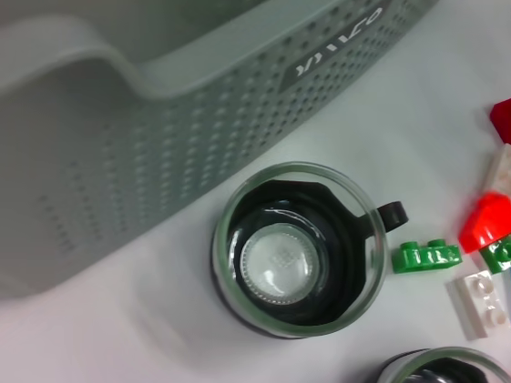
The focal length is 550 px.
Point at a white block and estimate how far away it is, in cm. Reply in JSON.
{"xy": [486, 314], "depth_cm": 28.4}
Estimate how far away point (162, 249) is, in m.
0.265
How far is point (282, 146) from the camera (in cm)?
29.7
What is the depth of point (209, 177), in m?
0.245
